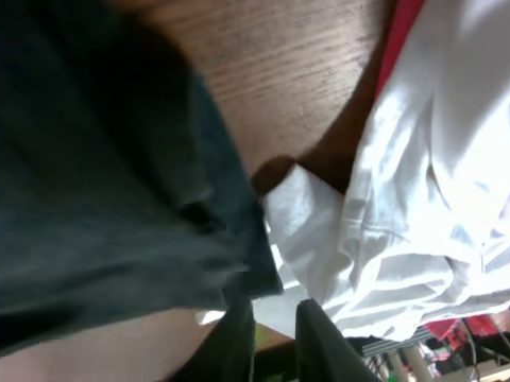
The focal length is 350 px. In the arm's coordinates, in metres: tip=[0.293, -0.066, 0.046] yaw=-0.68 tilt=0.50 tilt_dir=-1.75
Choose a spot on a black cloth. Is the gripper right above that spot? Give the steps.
Black cloth: pixel (101, 231)
Spot straight below the gripper: (241, 187)
Gap right in the image ≈ -0.048 m
Gap up in the image ≈ 0.000 m
Image right, in the arm's axes = (cos(yaw), sin(yaw)) = (cos(-0.68), sin(-0.68)) = (0.778, -0.629)
Image up, in the arm's axes = (-sin(yaw), cos(yaw)) = (0.629, 0.778)
Move = gap right × image right + gap up × image up = -0.048 × (0.778, -0.629) + 0.000 × (0.629, 0.778) = (-0.037, 0.030) m
Goal = tip + move = (0.293, -0.066) + (-0.037, 0.030) = (0.256, -0.036) m
Length of the move = √((-0.037)² + 0.030²) = 0.048 m
Lined up (within 0.02 m)? 0.048 ≥ 0.02, so no
